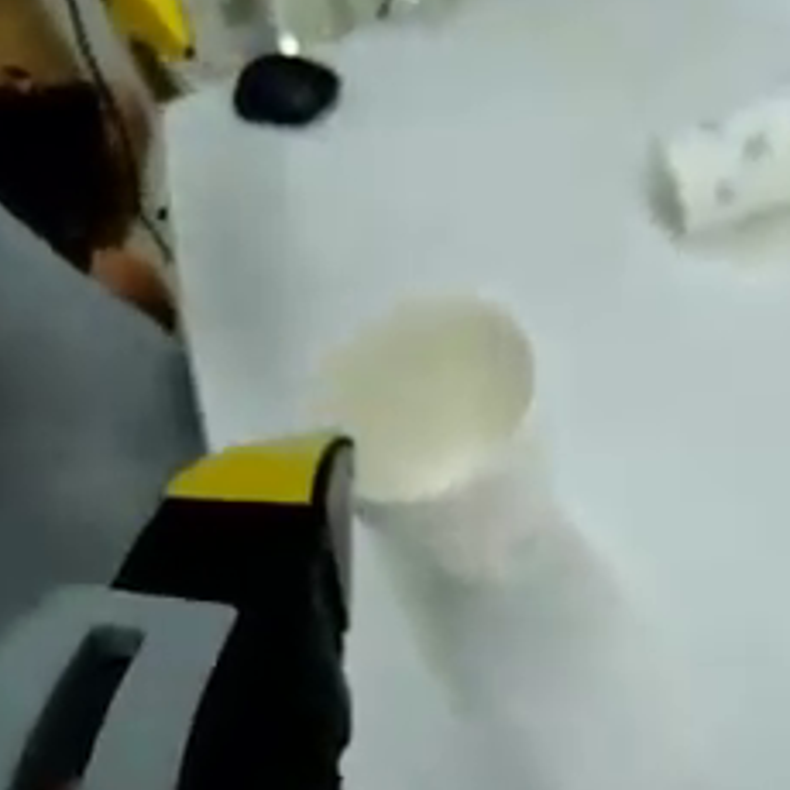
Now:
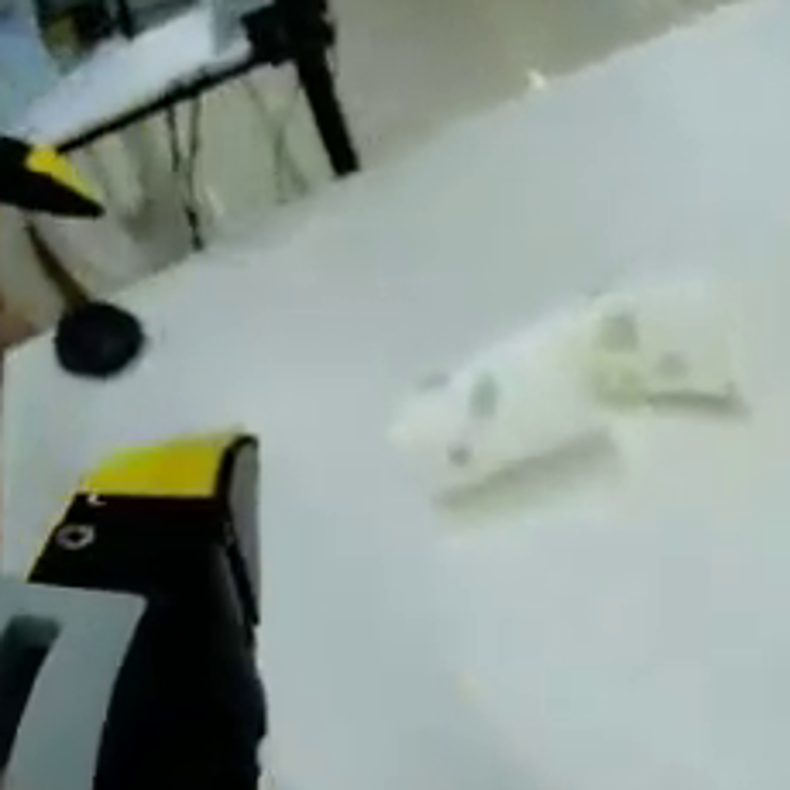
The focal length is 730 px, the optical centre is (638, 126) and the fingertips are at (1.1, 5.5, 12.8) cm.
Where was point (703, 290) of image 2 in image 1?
out of view
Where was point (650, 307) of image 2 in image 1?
out of view
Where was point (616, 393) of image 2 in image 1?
out of view
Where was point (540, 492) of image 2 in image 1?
[768, 243]
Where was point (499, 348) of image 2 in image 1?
[756, 109]
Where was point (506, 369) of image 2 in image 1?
[772, 124]
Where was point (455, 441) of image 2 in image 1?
[723, 179]
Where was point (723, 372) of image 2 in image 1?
out of view
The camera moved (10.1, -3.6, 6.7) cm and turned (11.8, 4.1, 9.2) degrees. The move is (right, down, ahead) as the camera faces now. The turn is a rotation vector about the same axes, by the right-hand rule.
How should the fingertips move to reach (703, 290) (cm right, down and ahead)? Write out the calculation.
In image 1: out of view, so can't triangulate
Depth by eye: about 31.7 cm
Right of the camera: about 2.9 cm
Down from the camera: about 7.3 cm
From the fingertips = (right, down, depth) - fingertips = (2.9, 7.3, 31.7) - (1.1, 5.5, 12.8) = (1.8, 1.8, 18.9) cm
Would the fingertips close on that exact spot? no
